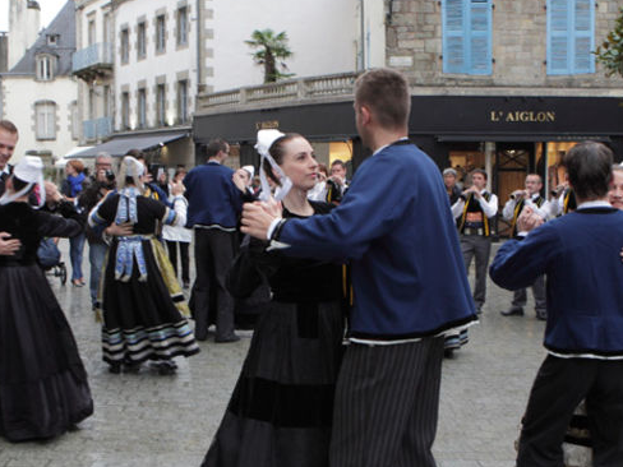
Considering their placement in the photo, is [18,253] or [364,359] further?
[18,253]

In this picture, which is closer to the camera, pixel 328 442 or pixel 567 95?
pixel 328 442

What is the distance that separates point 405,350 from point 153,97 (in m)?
37.0

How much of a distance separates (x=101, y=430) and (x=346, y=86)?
71.7ft

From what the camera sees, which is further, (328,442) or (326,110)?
(326,110)

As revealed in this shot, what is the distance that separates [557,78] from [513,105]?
136 cm

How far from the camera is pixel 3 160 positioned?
630 cm

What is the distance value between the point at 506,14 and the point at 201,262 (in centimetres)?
1711

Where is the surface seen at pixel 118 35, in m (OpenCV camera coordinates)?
(-8.62, -8.86, 43.18)

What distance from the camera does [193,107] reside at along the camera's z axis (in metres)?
36.2

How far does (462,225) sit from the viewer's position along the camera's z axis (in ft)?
39.0

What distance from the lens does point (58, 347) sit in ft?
20.3

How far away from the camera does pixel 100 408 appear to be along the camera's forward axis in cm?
704

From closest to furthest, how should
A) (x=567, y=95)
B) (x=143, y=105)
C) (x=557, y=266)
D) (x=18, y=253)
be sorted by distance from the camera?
1. (x=557, y=266)
2. (x=18, y=253)
3. (x=567, y=95)
4. (x=143, y=105)

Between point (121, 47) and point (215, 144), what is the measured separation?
113ft

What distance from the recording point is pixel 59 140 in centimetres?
5853

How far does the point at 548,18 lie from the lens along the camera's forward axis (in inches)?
981

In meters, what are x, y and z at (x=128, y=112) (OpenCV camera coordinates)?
(-7.98, -5.26, 42.23)

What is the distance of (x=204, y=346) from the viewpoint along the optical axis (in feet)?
32.3

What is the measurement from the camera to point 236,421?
3772mm

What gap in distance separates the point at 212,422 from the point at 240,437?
2.99m

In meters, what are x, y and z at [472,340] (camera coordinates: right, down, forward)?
(1.70, 1.12, 10.21)

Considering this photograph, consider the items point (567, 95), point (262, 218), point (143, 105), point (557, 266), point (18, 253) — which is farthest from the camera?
point (143, 105)
